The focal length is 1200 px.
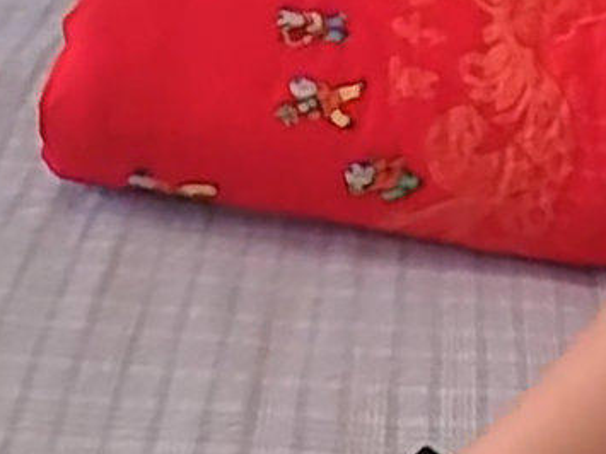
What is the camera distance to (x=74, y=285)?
2.553 ft

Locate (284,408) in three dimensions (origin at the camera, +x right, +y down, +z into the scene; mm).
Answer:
(-10, 105, 704)

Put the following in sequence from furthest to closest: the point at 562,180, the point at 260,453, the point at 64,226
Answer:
the point at 64,226
the point at 562,180
the point at 260,453

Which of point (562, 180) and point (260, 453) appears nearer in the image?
point (260, 453)

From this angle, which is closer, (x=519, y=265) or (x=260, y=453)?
(x=260, y=453)

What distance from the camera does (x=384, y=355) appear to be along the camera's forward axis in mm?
732

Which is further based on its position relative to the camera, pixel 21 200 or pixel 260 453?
pixel 21 200

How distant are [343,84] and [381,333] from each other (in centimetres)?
16.1

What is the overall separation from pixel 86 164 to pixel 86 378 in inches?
6.27

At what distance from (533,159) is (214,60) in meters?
0.212

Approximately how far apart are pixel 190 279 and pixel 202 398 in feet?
0.329

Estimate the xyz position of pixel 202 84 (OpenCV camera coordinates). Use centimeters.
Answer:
(-6.2, -9.0, 77.7)

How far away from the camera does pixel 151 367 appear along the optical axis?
72.1cm

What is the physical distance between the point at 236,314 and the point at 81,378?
100 mm

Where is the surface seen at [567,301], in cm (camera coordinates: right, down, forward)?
(17.1, 4.8, 76.6)

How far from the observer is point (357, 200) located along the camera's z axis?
77.6cm

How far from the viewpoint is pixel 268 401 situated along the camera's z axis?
709 millimetres

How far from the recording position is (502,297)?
765 mm

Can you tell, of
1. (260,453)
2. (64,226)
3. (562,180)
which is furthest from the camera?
(64,226)

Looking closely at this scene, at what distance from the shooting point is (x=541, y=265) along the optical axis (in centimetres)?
79.2

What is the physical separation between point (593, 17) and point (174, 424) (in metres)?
0.377

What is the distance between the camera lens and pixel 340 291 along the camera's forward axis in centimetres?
78.3

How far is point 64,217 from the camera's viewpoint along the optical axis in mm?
838
